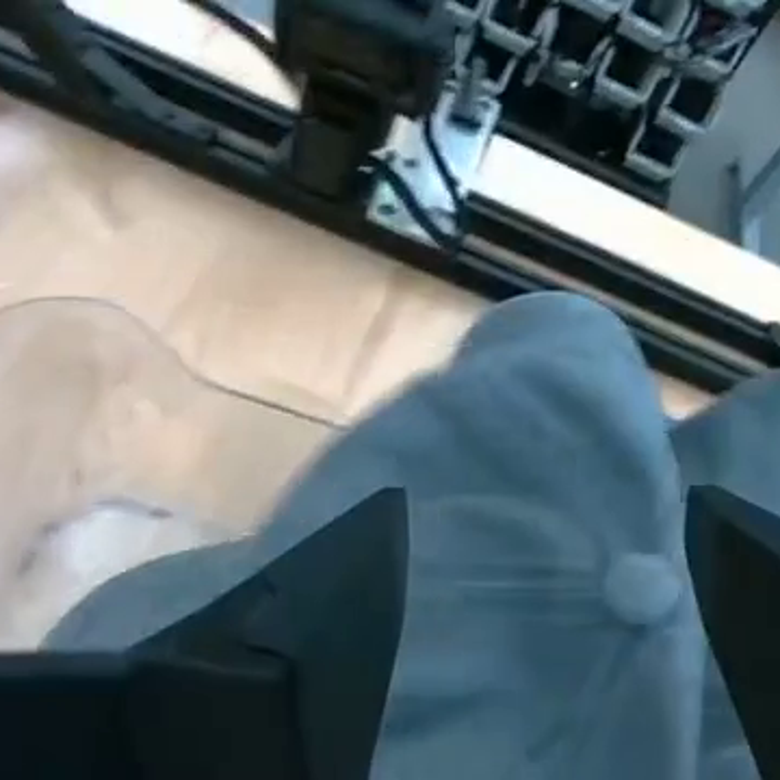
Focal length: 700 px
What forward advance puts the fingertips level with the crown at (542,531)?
Approx. 6.6 centimetres.
